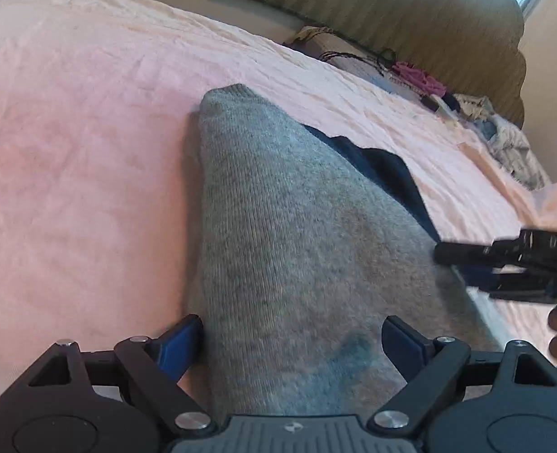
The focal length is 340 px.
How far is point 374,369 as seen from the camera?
0.152 meters

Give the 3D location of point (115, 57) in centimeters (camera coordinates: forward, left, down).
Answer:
(29.3, 17.2, -17.7)

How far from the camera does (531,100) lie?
1711mm

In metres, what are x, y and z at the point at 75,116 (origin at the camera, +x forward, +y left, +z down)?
(0.207, 0.150, -0.081)

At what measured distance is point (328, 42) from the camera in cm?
109.7

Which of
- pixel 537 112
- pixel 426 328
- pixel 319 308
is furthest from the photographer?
pixel 537 112

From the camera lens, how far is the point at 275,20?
122.1 cm

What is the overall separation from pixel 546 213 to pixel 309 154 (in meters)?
0.789

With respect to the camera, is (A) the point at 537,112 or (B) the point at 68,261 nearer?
(B) the point at 68,261

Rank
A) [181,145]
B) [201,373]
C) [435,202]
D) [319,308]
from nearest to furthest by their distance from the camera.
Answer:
1. [201,373]
2. [319,308]
3. [181,145]
4. [435,202]

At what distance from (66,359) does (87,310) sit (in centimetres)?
5.6

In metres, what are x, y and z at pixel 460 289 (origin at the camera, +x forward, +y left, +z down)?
(0.211, -0.128, 0.044)

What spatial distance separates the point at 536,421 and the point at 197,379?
0.125m

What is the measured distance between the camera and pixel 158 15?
1.453 ft

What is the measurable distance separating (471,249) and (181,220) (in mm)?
187

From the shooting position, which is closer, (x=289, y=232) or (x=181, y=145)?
(x=289, y=232)

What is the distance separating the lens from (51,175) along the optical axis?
0.542ft

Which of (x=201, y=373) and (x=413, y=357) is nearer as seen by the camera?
(x=413, y=357)

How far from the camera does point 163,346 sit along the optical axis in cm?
10.1

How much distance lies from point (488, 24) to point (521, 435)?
1.970 m

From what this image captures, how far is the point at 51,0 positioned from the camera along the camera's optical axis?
1.131ft

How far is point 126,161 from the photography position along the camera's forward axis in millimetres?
203

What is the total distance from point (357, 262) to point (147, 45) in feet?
1.156
